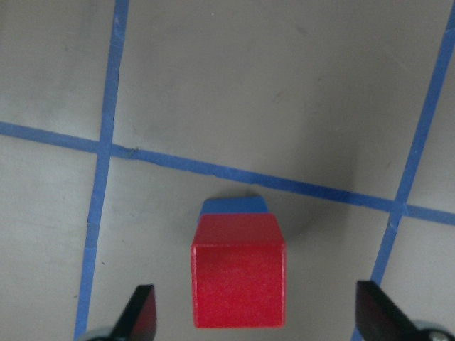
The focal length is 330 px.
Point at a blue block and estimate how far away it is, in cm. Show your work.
Location: (250, 204)
Endpoints: (203, 207), (266, 204)
Apparent size = sqrt((266 - 203)**2 + (207 - 204)**2) = 63 px
Real size ~ 4.7 cm
Depth = focal length * real size / apparent size = 330 * 4.7 / 63 = 24.6 cm
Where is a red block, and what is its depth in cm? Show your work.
Location: (237, 249)
Endpoints: (192, 270), (285, 270)
Apparent size = 285 - 192 = 93 px
Real size ~ 4.7 cm
Depth = focal length * real size / apparent size = 330 * 4.7 / 93 = 16.7 cm
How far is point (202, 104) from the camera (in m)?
0.249
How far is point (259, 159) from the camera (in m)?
0.257
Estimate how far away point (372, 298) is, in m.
0.127
